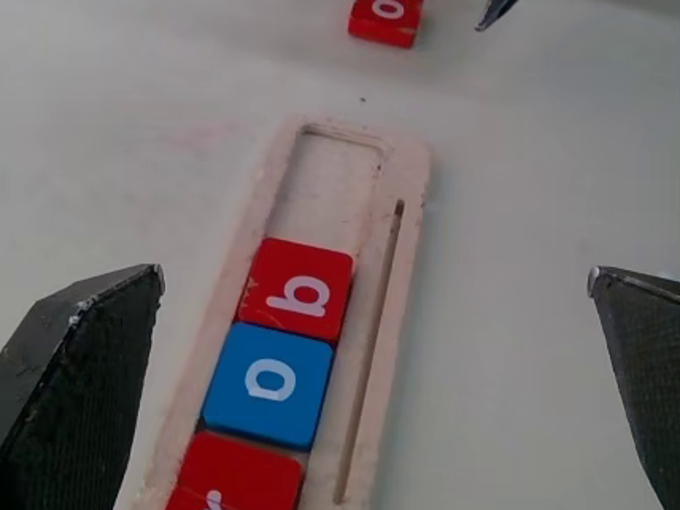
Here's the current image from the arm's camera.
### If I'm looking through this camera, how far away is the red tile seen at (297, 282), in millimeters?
Around 194 mm

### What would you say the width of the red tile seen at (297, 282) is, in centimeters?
Around 3.1 cm

